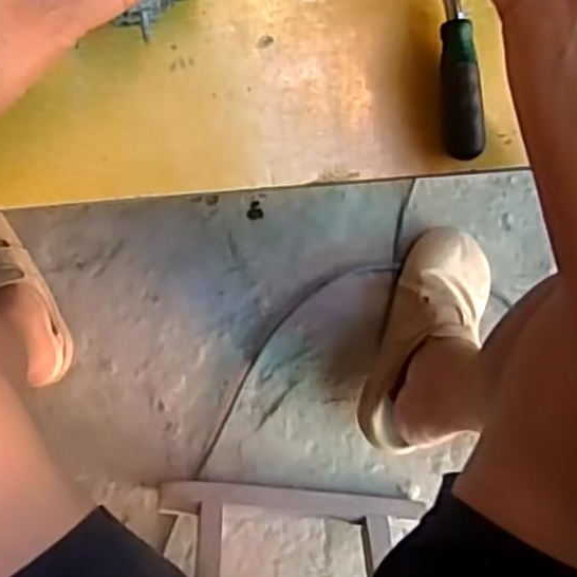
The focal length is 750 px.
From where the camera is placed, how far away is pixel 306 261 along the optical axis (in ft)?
2.773

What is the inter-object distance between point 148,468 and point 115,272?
22.0cm

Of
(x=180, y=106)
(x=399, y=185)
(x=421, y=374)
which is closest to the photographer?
(x=180, y=106)

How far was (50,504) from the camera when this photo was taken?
408mm

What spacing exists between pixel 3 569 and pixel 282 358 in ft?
1.633

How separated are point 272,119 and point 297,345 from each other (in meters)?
0.485

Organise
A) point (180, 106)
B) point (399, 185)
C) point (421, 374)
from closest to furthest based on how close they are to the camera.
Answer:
point (180, 106), point (421, 374), point (399, 185)

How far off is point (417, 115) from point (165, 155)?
0.137 m

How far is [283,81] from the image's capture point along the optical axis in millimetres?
389

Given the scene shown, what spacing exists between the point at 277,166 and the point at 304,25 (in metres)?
0.076

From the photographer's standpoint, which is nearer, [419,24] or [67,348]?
[419,24]

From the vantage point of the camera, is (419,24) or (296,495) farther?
(296,495)

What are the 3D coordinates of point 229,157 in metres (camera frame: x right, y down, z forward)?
(-0.031, -0.069, 0.387)

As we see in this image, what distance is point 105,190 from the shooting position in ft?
1.245

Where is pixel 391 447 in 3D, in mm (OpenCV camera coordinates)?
(101, 160, 807)

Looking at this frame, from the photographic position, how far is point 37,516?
397 millimetres

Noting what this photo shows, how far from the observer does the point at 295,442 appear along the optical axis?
2.802ft

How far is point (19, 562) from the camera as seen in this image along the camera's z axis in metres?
0.381

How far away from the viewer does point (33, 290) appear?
2.431 ft

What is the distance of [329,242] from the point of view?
0.848 m

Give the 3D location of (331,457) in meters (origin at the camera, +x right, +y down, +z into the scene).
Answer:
(0.043, 0.184, 0.863)

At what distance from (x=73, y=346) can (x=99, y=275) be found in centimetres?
8.2

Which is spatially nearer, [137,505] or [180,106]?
[180,106]
